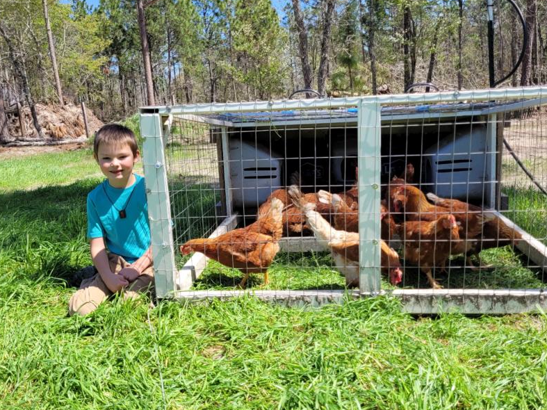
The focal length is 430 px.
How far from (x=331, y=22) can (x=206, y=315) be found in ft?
34.6

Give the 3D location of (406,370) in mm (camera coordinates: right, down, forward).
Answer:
(561, 699, 1801)

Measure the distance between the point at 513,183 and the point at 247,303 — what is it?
149 inches

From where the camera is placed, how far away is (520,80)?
510 inches

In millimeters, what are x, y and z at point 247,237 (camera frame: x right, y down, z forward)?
(-170, 208, 2753)

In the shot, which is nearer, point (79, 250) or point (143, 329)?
point (143, 329)

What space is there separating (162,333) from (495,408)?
1504 mm

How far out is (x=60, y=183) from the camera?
8.25 meters

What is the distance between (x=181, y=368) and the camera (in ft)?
6.26

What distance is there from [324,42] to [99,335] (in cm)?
1022

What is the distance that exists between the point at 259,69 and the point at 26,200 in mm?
24284

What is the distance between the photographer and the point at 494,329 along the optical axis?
7.33 feet

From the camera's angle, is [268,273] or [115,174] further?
[268,273]

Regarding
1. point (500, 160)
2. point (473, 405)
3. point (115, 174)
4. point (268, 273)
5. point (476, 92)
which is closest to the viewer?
point (473, 405)

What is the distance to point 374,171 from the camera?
2.25m

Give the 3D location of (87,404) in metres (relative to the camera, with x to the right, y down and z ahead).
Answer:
(-0.74, 0.79, 1.73)

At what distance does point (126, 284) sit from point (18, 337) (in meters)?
0.59

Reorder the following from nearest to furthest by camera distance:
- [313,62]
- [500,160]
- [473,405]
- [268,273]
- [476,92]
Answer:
[473,405]
[476,92]
[268,273]
[500,160]
[313,62]

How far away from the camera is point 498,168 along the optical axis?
4.12m

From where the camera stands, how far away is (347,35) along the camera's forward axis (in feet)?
77.6

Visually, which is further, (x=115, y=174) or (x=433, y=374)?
(x=115, y=174)

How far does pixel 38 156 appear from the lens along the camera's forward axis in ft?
44.0

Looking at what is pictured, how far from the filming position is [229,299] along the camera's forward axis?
2.50m
